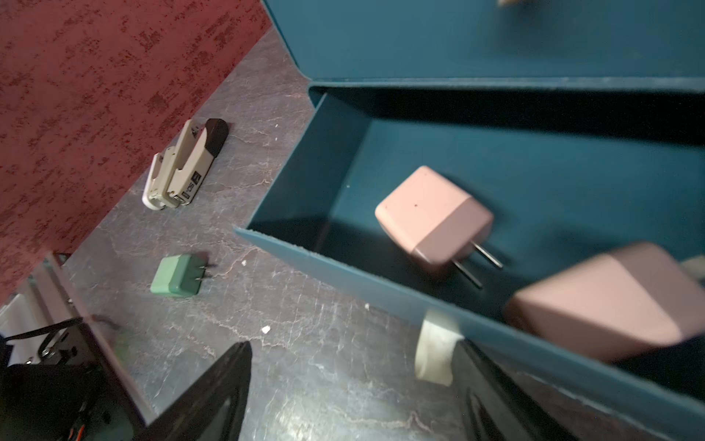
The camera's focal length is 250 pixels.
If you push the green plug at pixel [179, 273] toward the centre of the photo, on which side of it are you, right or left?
Left.
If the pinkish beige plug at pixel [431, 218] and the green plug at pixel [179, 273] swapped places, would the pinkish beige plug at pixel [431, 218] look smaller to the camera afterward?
Yes.
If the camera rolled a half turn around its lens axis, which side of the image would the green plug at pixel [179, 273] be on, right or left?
Right.
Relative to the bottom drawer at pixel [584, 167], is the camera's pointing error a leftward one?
Yes.
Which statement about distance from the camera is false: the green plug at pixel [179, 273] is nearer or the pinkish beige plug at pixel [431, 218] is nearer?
The green plug is nearer.
